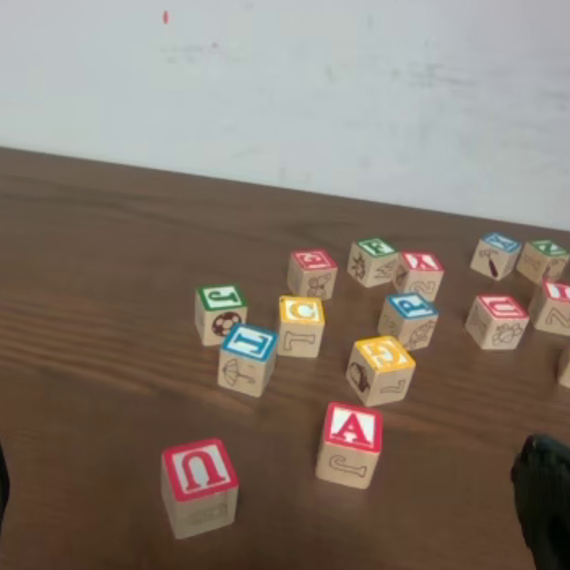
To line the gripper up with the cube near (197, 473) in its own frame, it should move 2.7 centimetres left and 11.9 centimetres down.
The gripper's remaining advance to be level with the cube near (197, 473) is 11.2 centimetres.
